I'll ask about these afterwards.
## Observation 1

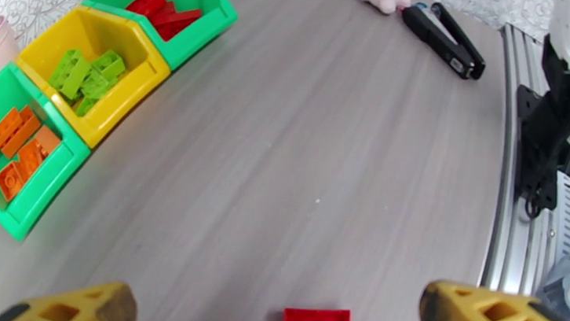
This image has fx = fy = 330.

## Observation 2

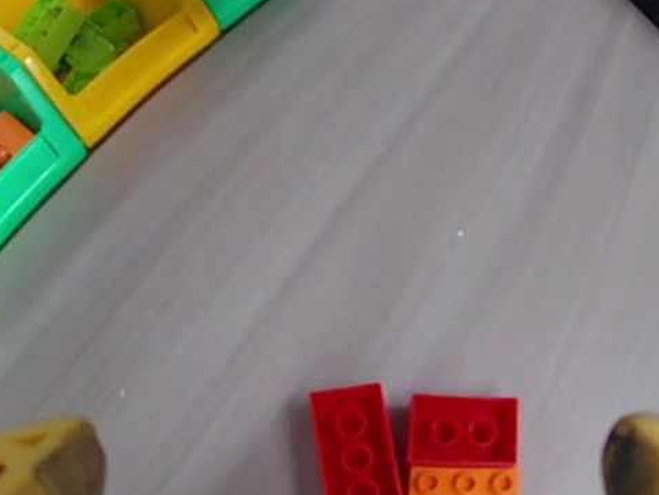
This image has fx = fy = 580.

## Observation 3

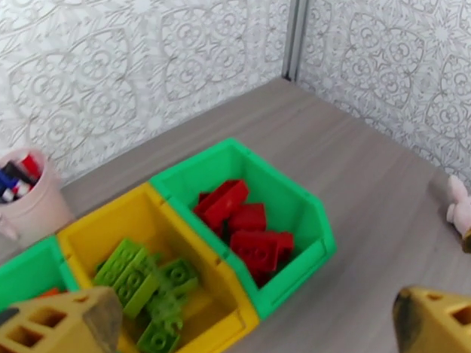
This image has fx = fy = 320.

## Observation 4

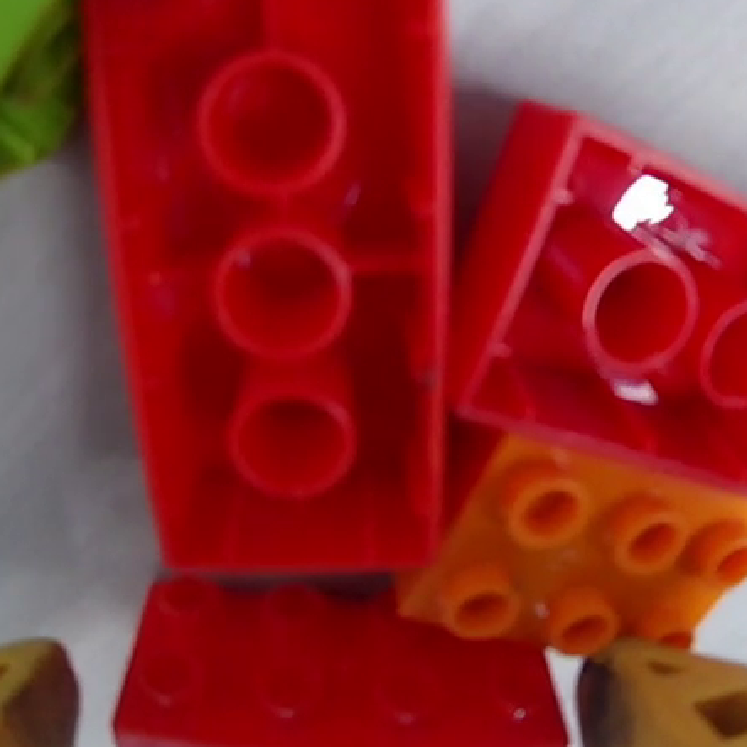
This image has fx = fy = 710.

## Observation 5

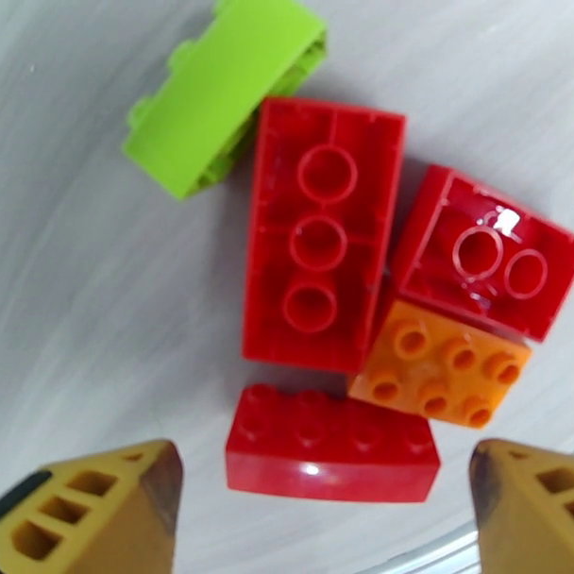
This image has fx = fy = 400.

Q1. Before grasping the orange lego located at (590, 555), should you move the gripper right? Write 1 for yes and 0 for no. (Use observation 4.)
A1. 1

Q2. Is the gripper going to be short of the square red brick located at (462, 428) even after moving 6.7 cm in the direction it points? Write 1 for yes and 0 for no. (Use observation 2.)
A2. 1

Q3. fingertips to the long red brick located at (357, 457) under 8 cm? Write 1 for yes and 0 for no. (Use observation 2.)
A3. 0

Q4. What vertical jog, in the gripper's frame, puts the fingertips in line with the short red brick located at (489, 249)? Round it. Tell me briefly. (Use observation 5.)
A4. About 5 cm up.

